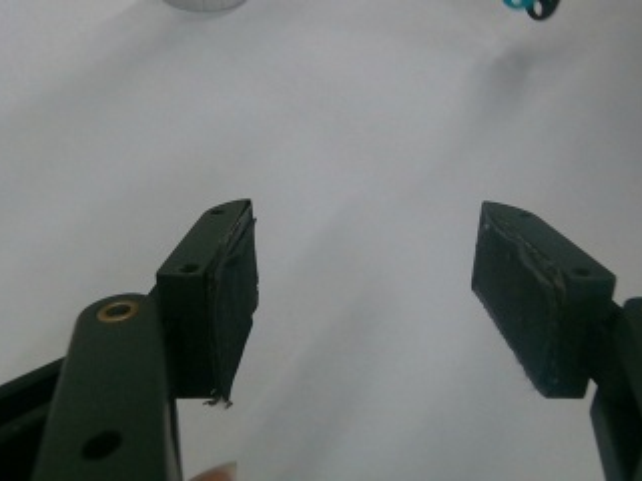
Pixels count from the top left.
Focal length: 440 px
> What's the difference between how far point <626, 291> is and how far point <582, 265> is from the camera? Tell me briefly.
4.2 inches farther.
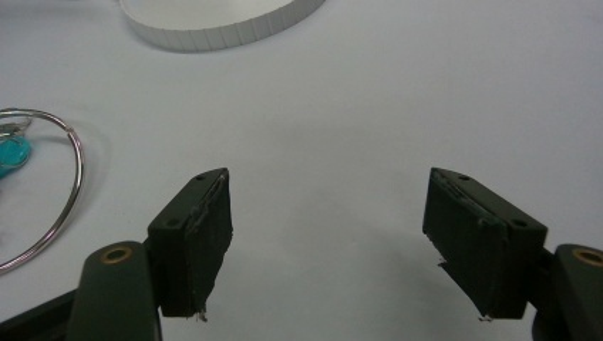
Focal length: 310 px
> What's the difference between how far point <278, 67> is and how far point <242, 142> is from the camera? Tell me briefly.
1.1 inches farther.
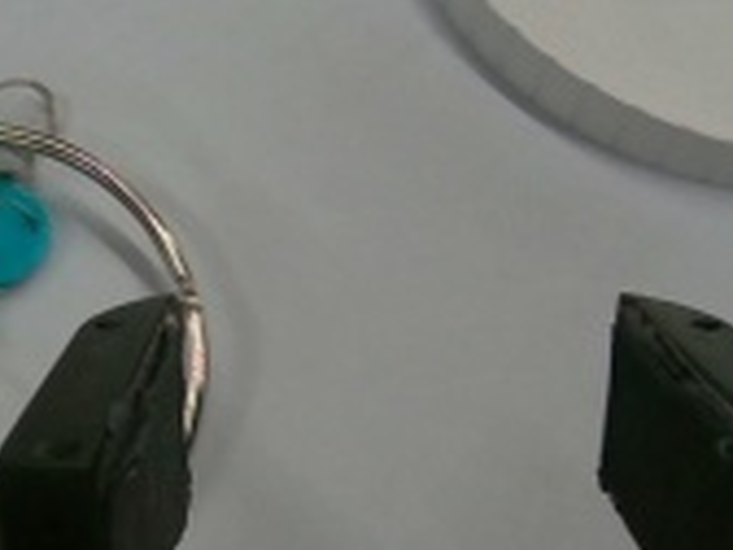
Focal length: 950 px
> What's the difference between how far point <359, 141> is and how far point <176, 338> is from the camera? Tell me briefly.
4.2 inches farther.
